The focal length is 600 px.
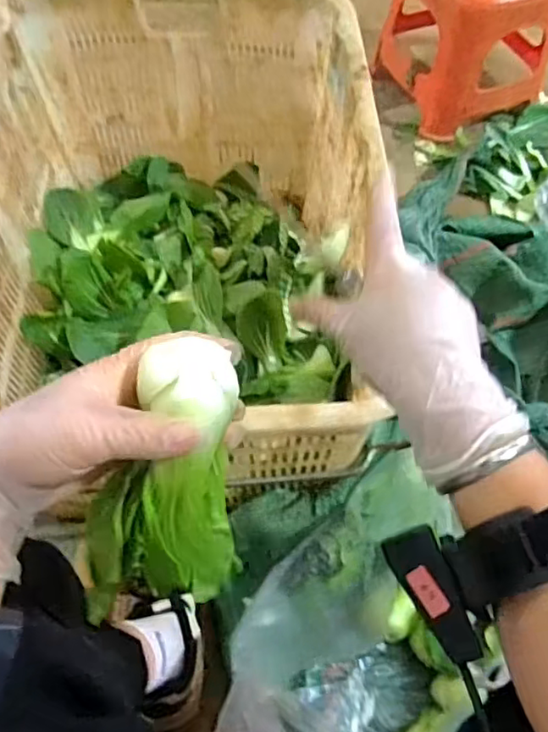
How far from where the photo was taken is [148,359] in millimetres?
305

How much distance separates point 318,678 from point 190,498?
19.02 inches

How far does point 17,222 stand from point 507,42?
1001 mm

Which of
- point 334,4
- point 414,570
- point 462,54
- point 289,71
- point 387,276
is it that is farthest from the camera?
point 462,54

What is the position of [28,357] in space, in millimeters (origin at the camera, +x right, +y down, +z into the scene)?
(-321, -10, 796)

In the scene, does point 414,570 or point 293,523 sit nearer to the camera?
point 414,570

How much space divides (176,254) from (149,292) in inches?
2.74

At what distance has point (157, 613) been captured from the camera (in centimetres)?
64.1

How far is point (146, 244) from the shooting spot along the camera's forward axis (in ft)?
2.849

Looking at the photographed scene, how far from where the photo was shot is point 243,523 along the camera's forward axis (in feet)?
2.254

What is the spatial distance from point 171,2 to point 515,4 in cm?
62.8

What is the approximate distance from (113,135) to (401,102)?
61.5 cm

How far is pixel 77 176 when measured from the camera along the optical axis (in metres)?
1.041

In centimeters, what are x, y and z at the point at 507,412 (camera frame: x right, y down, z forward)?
(12.3, 2.4, 31.3)

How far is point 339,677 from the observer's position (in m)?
0.699

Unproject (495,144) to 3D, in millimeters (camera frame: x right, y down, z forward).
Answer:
(422, -421, 1153)

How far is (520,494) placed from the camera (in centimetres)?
28.7

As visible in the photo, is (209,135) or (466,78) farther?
(466,78)

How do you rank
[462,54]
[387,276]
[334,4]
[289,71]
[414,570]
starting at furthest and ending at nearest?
[462,54] → [289,71] → [334,4] → [387,276] → [414,570]

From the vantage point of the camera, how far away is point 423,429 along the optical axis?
31.3 centimetres

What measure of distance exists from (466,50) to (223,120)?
47.8 centimetres

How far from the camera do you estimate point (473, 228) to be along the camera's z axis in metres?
1.017

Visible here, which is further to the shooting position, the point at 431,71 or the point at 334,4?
the point at 431,71
